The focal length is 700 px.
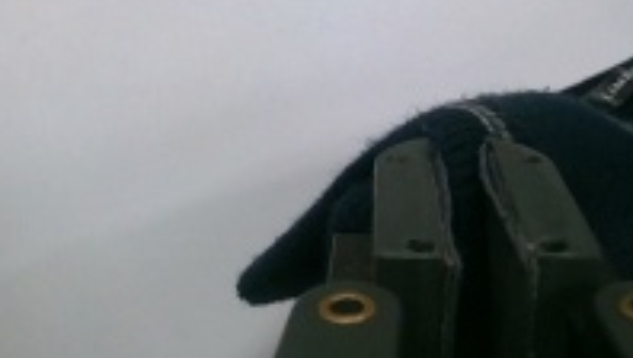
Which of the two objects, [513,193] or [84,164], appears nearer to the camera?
[513,193]

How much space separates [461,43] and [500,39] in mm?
20

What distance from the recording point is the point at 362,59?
0.32 metres

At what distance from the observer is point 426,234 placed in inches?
3.33

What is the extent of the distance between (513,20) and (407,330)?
0.28 metres

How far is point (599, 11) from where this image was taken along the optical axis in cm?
34.3

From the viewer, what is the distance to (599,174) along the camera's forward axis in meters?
0.17

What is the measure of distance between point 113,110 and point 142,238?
0.06m

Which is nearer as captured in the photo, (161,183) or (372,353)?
(372,353)

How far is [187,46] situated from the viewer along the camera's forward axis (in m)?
0.32

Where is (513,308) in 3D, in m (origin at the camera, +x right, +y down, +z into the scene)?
(0.024, 0.016, 0.084)

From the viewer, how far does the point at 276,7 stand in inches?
13.13

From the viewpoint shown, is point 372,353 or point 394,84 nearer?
point 372,353

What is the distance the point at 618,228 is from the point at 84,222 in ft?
0.60

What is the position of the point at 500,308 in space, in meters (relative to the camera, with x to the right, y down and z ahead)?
(0.024, 0.017, 0.089)

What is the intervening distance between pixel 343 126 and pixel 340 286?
0.707 feet

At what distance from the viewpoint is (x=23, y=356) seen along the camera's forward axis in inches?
9.01

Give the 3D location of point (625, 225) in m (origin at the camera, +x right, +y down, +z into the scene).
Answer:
(0.076, 0.012, 0.165)

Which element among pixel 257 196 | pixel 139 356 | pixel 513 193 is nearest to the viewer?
pixel 513 193

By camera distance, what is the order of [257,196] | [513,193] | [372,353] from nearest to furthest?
[372,353], [513,193], [257,196]

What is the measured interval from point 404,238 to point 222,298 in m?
0.17

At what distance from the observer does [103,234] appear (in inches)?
10.09

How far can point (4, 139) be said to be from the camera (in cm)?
28.0
